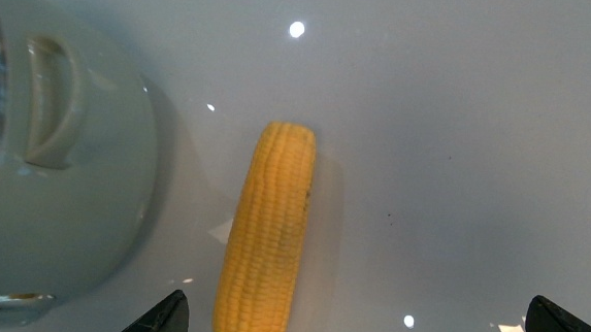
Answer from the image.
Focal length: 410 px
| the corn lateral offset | 43mm left |
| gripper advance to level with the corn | 138mm |
